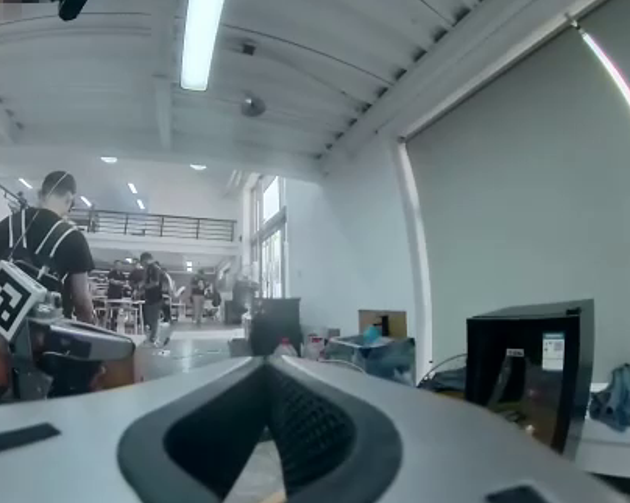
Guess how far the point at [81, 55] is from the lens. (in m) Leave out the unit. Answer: 0.88
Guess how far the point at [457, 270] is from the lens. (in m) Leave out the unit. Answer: 1.76
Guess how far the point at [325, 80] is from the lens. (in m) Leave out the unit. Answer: 1.78
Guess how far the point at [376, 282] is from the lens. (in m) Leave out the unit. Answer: 2.27
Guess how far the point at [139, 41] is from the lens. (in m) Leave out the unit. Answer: 1.01
